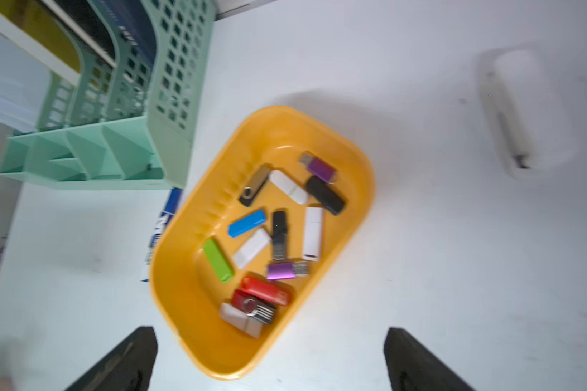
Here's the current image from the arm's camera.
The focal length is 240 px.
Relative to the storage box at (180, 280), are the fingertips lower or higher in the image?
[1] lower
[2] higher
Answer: 1
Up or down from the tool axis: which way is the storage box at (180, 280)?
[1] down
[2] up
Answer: 1
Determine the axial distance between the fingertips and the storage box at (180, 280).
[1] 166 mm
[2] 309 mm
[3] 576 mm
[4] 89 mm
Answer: 1
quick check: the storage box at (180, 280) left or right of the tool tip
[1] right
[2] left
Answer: 2
